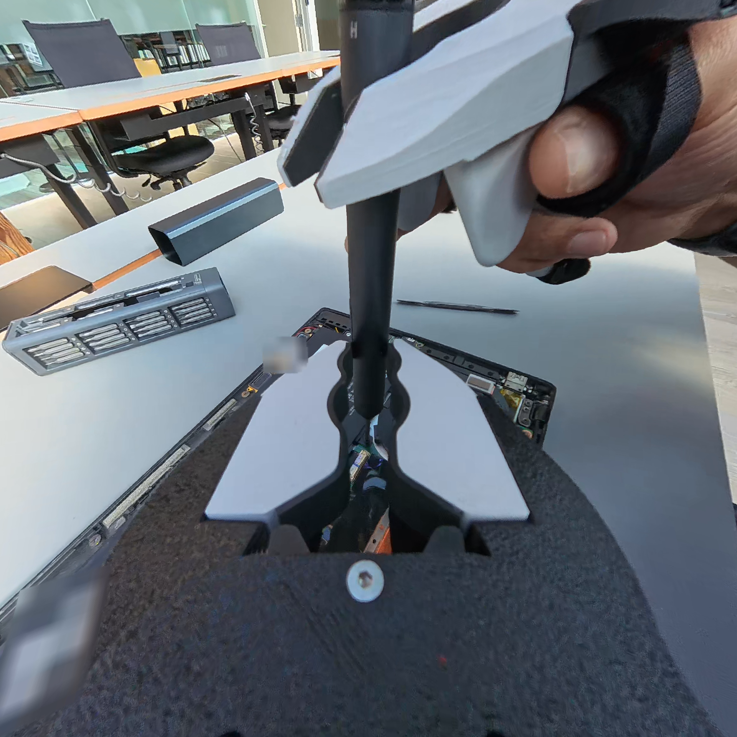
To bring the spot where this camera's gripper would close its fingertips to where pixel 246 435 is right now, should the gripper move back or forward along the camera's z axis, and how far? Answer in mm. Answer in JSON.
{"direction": "back", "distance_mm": 63}

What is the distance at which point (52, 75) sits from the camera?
8.620 feet

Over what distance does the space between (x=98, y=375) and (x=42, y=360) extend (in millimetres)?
44

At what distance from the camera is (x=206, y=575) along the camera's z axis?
0.049 meters

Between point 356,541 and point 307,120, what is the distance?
0.179 metres

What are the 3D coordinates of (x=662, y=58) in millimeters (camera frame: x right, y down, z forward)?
(66, -70, 69)

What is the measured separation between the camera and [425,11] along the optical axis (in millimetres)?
96

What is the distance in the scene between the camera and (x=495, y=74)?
6.0cm

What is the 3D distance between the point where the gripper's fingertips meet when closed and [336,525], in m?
0.102

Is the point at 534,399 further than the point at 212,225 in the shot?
No

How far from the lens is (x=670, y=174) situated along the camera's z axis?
0.110 meters

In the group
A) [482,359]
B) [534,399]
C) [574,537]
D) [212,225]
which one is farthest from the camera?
[212,225]

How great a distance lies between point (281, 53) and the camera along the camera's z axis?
4500mm

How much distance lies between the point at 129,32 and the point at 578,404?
15.478 ft

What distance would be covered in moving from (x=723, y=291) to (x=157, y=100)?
279.2cm

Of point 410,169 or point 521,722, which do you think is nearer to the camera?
point 521,722

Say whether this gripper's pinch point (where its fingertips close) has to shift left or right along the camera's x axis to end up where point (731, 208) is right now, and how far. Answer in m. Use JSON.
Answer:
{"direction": "right", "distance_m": 0.159}

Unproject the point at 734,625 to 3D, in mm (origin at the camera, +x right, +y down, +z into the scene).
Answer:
(173, 122, 146)

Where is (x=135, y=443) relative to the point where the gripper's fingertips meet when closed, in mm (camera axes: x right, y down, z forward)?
(-168, 64, 81)

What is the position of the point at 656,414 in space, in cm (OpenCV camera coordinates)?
(20.6, 3.3, 22.1)

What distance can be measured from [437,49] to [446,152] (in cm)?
2.2

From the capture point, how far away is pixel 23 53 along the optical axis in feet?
8.029

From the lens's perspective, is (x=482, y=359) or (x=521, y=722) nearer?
(x=521, y=722)

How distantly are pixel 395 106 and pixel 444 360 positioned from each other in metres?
0.196

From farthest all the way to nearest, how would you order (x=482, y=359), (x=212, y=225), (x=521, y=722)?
(x=212, y=225) → (x=482, y=359) → (x=521, y=722)

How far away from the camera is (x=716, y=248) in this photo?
0.157 meters

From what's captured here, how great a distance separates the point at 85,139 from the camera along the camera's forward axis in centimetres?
147.8
